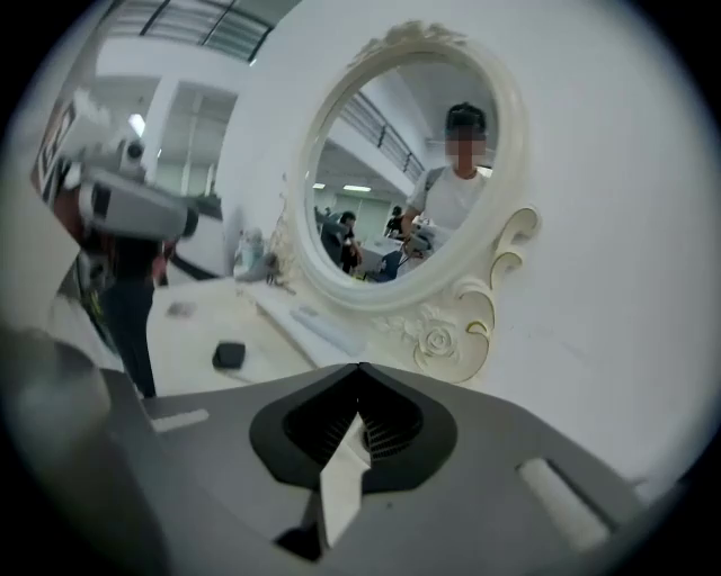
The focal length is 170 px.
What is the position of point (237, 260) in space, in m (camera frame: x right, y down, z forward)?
(-0.489, -0.089, 0.596)

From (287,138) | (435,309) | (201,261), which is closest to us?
(435,309)

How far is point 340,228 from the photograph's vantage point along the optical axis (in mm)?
1303

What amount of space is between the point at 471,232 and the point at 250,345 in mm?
512

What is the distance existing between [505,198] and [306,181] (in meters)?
0.483

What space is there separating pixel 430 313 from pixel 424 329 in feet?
0.099

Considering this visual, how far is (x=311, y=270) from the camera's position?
42.7cm

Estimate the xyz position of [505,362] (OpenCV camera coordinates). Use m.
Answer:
(0.245, 0.135, 0.217)

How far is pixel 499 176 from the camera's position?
6.64 inches

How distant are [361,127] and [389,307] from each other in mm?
4512

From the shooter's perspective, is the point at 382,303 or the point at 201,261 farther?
the point at 201,261

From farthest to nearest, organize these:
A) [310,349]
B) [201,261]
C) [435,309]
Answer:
[201,261]
[310,349]
[435,309]

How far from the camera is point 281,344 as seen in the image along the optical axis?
40.6cm

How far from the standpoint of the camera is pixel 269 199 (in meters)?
0.553

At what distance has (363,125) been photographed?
306.2 centimetres

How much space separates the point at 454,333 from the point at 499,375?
0.124 metres

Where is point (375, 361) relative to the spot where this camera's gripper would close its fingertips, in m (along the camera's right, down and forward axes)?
(0.039, 0.101, 0.206)

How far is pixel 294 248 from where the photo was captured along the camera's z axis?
0.467 m

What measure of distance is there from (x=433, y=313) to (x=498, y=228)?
16.0cm

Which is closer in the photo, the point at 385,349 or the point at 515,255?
the point at 515,255

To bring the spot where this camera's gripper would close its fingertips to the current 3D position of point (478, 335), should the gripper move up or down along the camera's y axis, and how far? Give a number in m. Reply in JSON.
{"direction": "down", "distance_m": 0.029}

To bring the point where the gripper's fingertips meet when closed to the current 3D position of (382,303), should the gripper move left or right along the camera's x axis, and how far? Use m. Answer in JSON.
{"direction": "right", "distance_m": 0.051}

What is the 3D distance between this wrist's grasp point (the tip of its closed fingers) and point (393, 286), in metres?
0.214

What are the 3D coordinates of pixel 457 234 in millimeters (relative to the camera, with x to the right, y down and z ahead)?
(145, -70, 224)

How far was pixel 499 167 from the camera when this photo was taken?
166mm

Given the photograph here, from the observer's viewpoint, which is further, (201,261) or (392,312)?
(201,261)

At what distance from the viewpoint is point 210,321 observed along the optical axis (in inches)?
15.19
